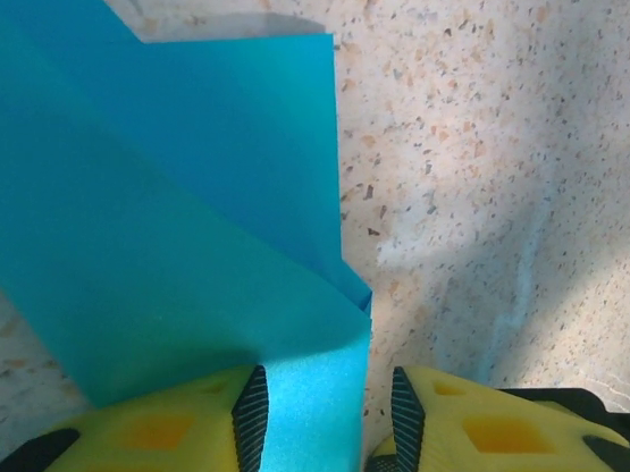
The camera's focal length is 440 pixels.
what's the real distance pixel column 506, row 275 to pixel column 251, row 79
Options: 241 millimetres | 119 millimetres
119 millimetres
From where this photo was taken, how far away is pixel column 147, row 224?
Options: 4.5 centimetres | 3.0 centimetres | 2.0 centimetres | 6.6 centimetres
6.6 centimetres
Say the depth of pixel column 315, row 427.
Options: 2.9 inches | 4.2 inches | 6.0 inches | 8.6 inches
4.2 inches
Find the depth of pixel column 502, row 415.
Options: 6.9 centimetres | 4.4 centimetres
6.9 centimetres
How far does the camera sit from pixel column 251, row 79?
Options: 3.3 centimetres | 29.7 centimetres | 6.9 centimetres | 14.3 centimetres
6.9 centimetres
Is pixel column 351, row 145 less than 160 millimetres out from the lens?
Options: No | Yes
Yes
